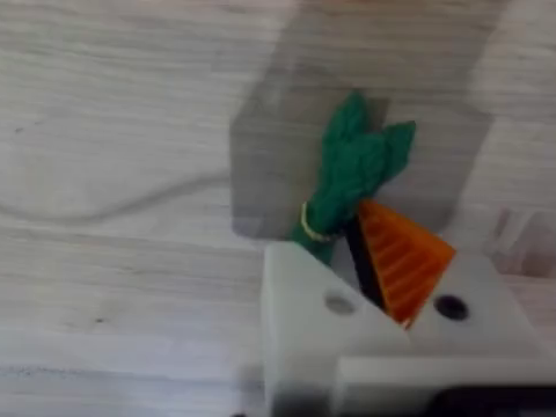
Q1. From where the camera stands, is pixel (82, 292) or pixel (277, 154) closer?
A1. Pixel (277, 154).

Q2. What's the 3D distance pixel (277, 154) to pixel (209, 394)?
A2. About 181 millimetres.

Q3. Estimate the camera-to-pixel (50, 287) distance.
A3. About 215 millimetres.

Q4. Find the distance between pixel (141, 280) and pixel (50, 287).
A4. About 49 millimetres.

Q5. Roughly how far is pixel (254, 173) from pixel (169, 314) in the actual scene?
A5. About 104 millimetres.

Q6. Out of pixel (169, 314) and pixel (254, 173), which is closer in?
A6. Pixel (254, 173).

